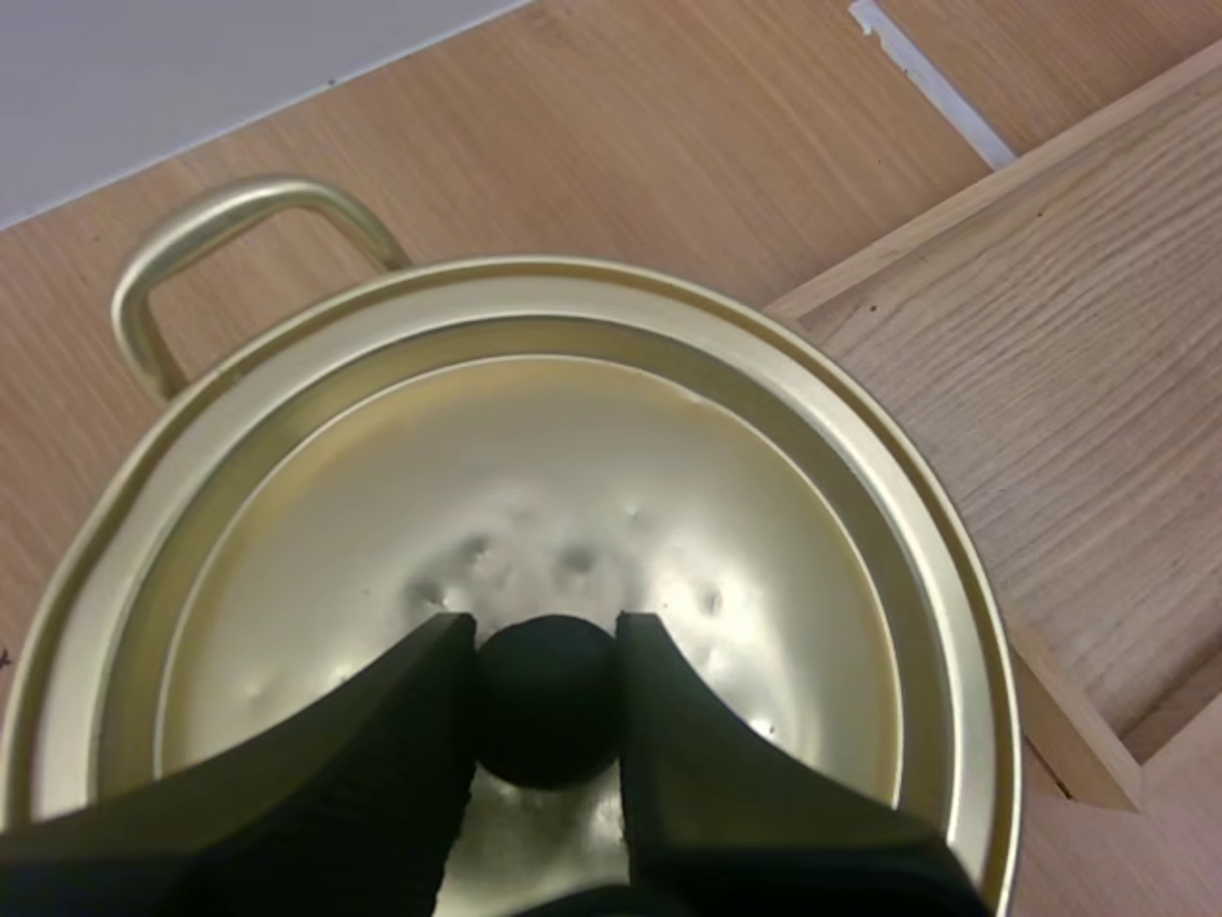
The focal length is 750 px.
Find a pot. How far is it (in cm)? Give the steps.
Location: (506, 440)
Edges: (104, 497), (981, 573)
Span in the image = sqrt((981 - 104)^2 + (573 - 497)^2) = 880 px
Real span: about 16.0 cm
Distance from the camera = focal length * real span / span in the image = 750 * 16.0 / 880 = 13.6 cm
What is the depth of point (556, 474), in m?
0.14
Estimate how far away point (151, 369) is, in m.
0.13
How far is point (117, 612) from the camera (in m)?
0.12
